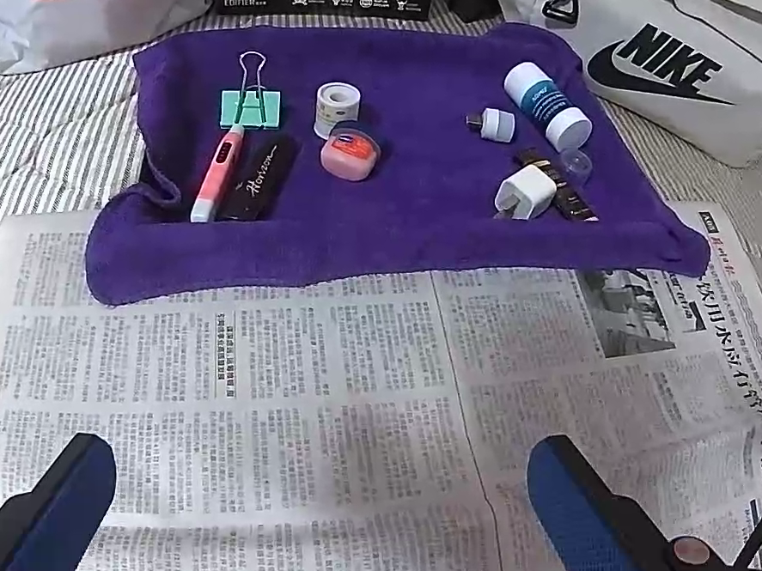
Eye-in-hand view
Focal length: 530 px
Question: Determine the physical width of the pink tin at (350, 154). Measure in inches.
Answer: roughly 1.4 in

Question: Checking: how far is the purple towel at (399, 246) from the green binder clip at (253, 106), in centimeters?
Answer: approx 15.3 cm

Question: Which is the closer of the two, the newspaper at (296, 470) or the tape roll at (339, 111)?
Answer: The newspaper.

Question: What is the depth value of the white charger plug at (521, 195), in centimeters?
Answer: Close to 30.4 cm.

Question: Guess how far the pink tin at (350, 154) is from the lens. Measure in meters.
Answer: That's 0.320 m.

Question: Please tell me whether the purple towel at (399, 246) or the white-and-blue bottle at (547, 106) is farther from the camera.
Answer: The white-and-blue bottle is farther.

